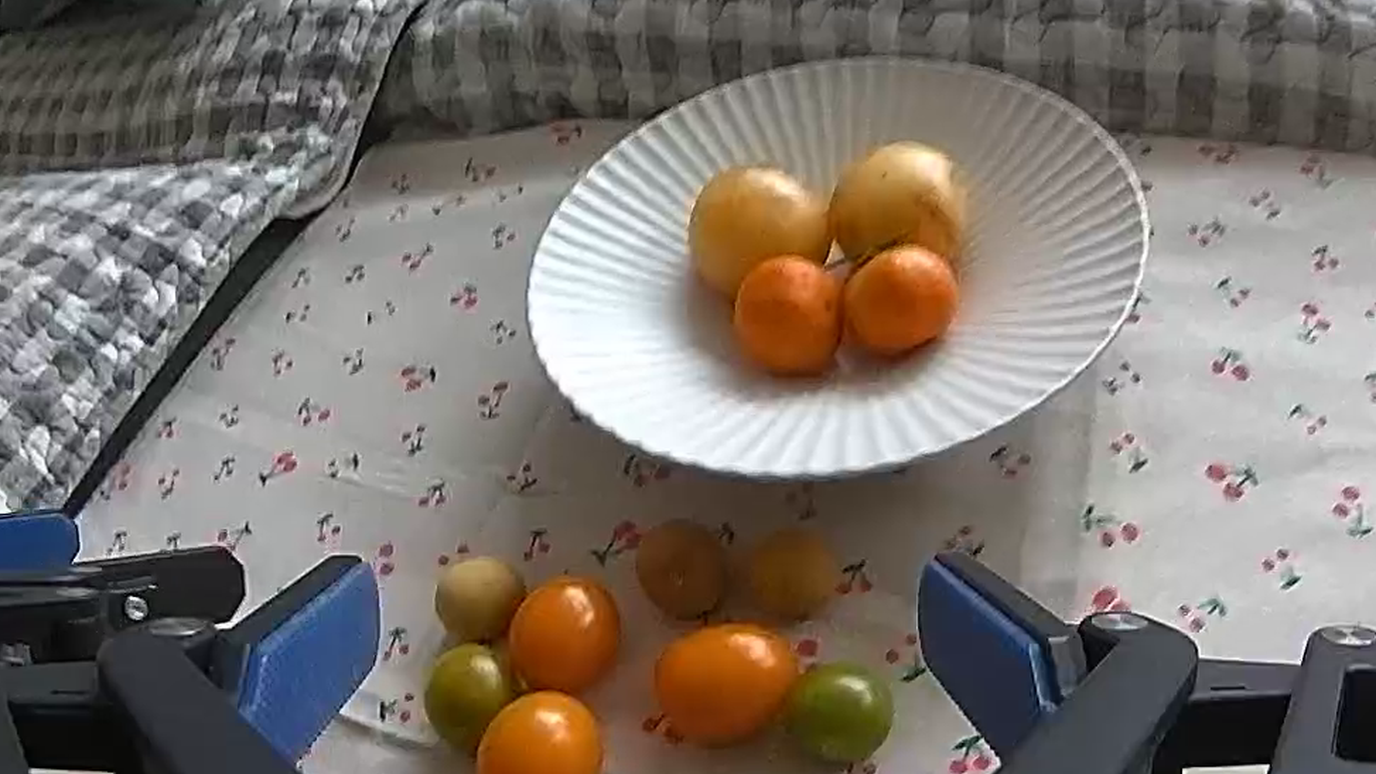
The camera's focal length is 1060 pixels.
1. How far back from the lens is the orange tomato @ x=723, y=684 (cm)?
26.3 centimeters
2. will need to grip the orange tomato @ x=723, y=684, how wide is it
I need it in cm.
3.8 centimeters
3. Tell me how far into the scene the white ribbed plate @ x=637, y=344 sits, measured from the camera. I need it in cm.
35.9 centimeters
